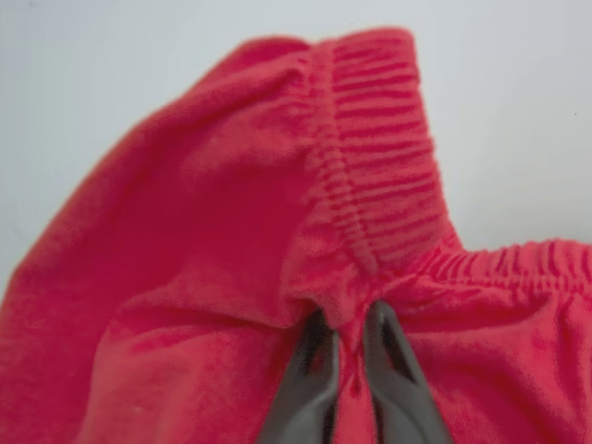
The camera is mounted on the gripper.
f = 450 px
Q1. How far from the camera would you say the spot at (561, 166) is?
Options: 17 inches | 79 inches | 37 inches
A1. 37 inches

Q2. What distance separates the spot at (480, 87) from the camera?
Options: 30 inches | 18 inches
A2. 30 inches

Q3. Can you tell how far the spot at (85, 40) is from the camera?
Options: 20 inches | 10 inches
A3. 20 inches

Q4. Where along the depth axis is the spot at (60, 189), counting from the camera?
Options: 48 inches | 32 inches | 22 inches
A4. 22 inches

Q5. How far is the spot at (480, 87) away from the spot at (519, 227)?
Options: 25 inches | 43 inches | 15 inches
A5. 15 inches

Q6. Say how far the spot at (41, 63) is from the spot at (85, 40).
Options: 11 inches | 6 inches | 2 inches | 3 inches
A6. 2 inches

